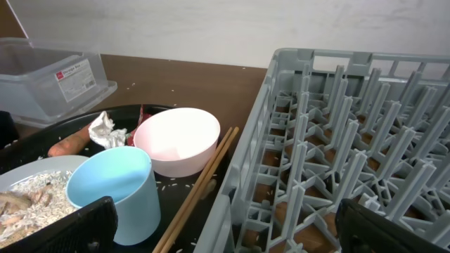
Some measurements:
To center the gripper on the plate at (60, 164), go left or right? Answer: Left.
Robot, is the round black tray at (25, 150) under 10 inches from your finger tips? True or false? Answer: False.
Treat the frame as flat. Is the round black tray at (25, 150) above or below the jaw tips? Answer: Above.
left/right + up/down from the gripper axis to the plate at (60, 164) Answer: 9.3 inches left, 4.5 inches down.
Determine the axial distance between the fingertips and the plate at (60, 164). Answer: 7.9 inches.
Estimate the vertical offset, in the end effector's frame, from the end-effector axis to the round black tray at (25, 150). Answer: 4.7 inches down.
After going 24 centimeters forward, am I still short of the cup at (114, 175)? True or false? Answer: False.
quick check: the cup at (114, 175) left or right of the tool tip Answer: Left.
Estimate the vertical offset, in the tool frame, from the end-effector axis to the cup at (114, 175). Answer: 3.1 inches down.
